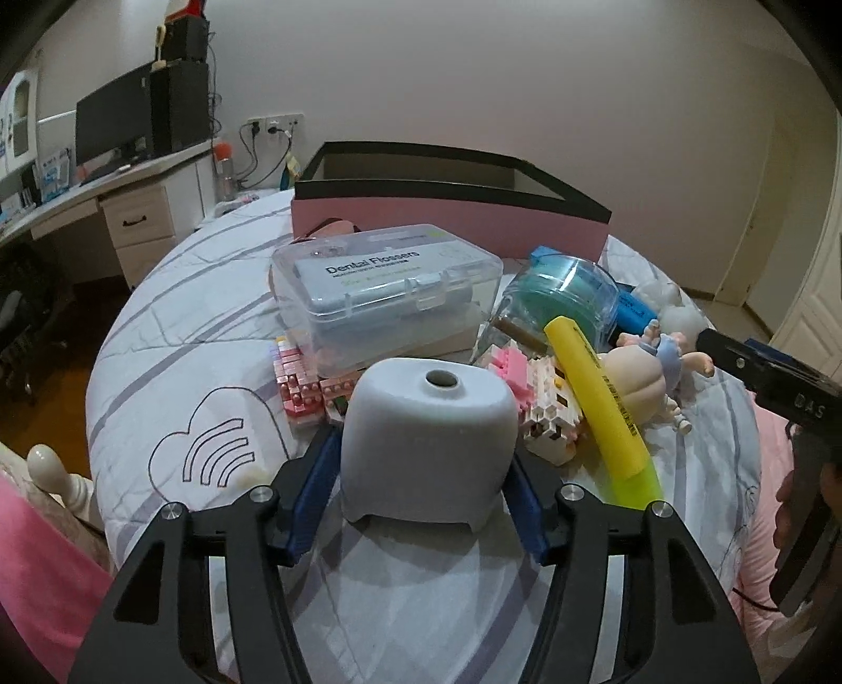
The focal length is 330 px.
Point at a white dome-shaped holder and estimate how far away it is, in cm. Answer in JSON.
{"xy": [429, 437], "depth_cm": 8.2}
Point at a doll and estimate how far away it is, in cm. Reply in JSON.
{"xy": [642, 374], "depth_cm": 11.9}
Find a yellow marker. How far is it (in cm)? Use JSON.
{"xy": [600, 411], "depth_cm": 10.9}
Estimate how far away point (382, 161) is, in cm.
38.8
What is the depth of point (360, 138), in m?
1.164
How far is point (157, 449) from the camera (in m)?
0.101
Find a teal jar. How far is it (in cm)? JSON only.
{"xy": [563, 295], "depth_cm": 16.0}
